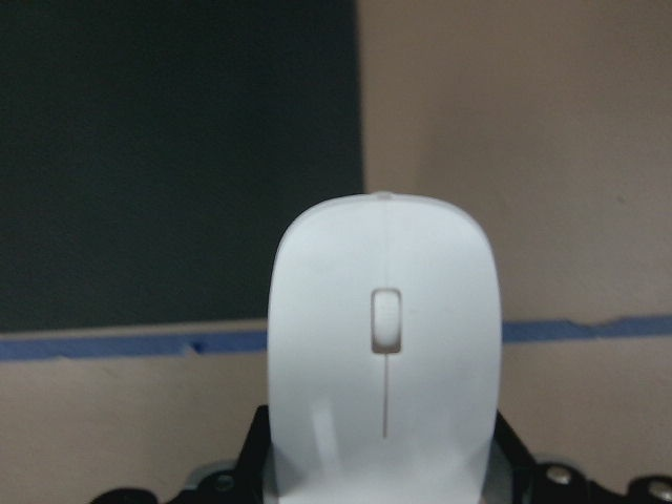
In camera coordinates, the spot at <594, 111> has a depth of 18.6 centimetres.
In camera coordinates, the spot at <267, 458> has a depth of 12.7 centimetres.
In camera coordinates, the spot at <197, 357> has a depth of 20.6 centimetres.
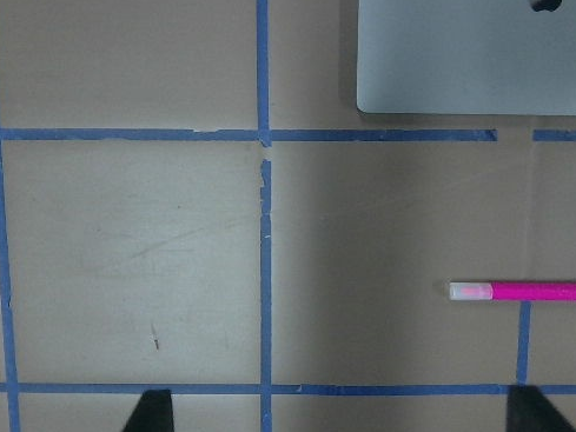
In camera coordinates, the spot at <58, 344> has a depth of 52.2 centimetres.
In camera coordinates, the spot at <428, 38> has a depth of 46.1 centimetres.
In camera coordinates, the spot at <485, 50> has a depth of 46.2 centimetres.
